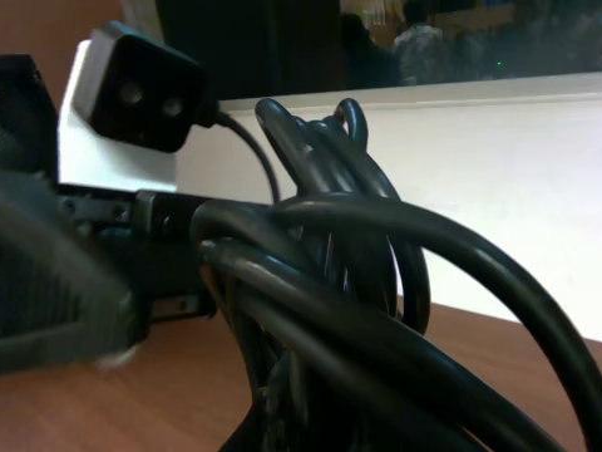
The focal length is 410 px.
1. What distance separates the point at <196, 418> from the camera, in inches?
Approximately 23.6 in.
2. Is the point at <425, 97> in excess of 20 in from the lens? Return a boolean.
True
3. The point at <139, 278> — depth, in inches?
Around 7.6 in.
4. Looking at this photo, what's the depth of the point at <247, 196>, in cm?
Estimated at 96.1 cm.
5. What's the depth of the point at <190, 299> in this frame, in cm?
It's roughly 21.6 cm from the lens.
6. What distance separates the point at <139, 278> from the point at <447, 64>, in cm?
I get 60.7 cm.
